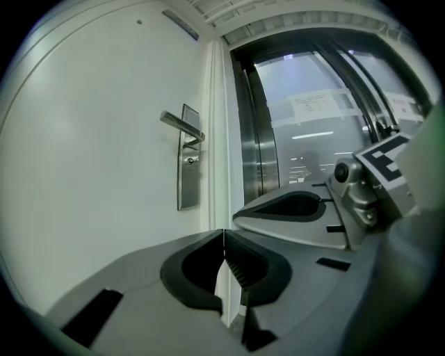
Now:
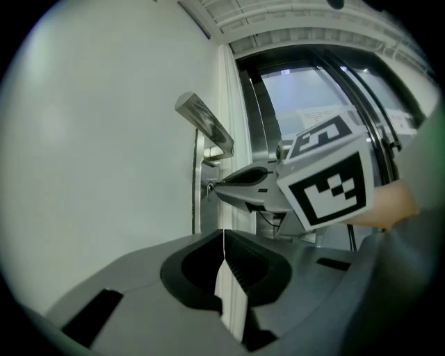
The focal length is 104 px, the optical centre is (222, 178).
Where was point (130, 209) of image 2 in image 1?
[142, 168]
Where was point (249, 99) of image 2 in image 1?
[241, 90]
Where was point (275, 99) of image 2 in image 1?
[267, 88]
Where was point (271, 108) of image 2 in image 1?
[263, 97]
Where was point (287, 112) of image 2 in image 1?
[278, 100]
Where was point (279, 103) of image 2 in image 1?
[271, 91]
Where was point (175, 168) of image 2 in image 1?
[166, 150]
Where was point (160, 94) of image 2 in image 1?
[155, 108]
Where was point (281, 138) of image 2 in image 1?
[271, 125]
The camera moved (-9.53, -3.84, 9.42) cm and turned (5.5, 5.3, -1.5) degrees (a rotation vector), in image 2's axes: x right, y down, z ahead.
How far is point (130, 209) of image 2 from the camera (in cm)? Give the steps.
Same point in image 1: (142, 168)
Lens distortion: too large to triangulate
Estimated depth: about 8.2 cm
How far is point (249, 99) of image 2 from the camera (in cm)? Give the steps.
Same point in image 1: (241, 90)
Lens distortion: too large to triangulate
Estimated depth: about 62.0 cm
